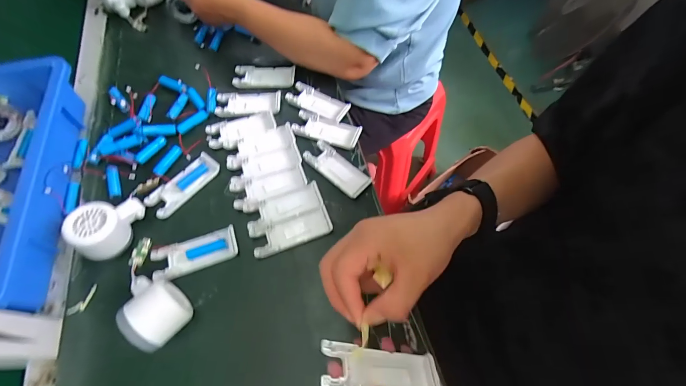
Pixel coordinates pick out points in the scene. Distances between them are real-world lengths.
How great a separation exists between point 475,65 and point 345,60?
1.476 m

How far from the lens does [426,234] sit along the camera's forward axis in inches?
10.99

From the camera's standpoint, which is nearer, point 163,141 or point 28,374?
point 28,374

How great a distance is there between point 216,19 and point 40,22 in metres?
1.221

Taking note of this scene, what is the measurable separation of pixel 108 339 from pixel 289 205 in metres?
0.257

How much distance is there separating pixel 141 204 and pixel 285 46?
1.097ft

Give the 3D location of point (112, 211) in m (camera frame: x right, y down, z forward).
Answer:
(-0.289, 0.023, 0.400)

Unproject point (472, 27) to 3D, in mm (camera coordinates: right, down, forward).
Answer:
(743, -951, 1831)

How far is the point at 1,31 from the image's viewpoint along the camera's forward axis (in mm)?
1241

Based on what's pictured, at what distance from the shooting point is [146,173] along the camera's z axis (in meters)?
0.491

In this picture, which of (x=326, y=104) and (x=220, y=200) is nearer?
(x=220, y=200)

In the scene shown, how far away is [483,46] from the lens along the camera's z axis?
1.806 m

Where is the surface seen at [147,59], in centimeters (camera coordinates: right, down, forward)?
(-38.4, -26.3, 62.6)

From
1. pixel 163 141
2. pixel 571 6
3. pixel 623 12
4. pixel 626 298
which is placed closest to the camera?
pixel 626 298

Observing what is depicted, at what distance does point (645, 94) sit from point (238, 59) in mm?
647

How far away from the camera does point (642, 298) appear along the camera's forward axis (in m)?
0.238

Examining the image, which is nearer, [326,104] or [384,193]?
[326,104]

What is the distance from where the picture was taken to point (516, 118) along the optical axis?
1572mm

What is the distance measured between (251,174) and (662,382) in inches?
18.56

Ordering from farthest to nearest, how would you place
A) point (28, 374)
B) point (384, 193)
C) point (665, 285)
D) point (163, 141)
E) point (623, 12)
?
point (623, 12) → point (384, 193) → point (163, 141) → point (28, 374) → point (665, 285)

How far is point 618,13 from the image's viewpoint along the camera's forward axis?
4.251ft

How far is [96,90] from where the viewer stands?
1.885ft

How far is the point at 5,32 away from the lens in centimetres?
124.5
